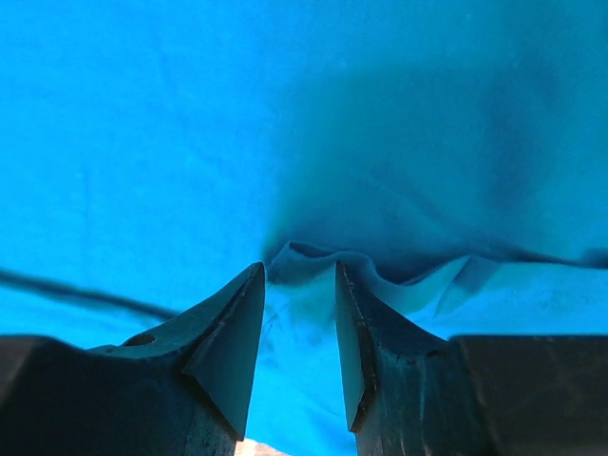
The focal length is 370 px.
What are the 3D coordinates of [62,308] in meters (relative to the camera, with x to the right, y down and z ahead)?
(-0.123, 0.041, 0.183)

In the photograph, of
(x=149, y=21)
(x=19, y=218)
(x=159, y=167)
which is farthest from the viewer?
(x=19, y=218)

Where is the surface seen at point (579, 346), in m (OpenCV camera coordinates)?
(0.024, 0.011, 0.033)

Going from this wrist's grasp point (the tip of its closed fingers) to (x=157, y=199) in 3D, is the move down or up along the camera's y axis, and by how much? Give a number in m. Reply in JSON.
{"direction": "up", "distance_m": 0.029}

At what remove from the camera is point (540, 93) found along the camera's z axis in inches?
4.12

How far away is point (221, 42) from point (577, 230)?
0.432 ft

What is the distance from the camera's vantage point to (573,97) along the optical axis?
0.342 feet

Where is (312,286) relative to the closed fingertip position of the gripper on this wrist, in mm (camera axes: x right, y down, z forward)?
(5, 6, 2)

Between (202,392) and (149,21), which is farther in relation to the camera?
(149,21)

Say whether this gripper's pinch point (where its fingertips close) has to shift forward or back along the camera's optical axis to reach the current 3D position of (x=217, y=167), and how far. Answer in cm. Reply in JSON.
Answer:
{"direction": "back", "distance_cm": 2.0}

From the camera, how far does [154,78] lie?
0.11 metres

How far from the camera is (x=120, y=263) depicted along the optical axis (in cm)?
16.2

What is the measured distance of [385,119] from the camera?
0.11 meters

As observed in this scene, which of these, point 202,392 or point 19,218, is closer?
point 202,392

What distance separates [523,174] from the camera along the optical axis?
12.0 centimetres

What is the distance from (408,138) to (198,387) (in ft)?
0.30

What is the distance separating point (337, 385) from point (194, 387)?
14.1 cm

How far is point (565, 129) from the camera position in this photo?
11.0cm

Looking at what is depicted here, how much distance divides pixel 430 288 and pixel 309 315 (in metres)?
0.05

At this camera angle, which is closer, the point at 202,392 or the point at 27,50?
the point at 202,392

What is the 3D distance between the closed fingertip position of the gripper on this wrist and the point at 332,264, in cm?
1.5

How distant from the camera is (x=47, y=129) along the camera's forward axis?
0.415 feet

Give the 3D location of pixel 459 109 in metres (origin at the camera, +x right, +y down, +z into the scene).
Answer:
(0.043, -0.034, 0.109)

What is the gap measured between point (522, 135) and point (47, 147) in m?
0.16

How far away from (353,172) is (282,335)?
89 millimetres

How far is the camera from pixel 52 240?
158 millimetres

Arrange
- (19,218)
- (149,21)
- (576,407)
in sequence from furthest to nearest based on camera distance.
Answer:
(19,218)
(149,21)
(576,407)
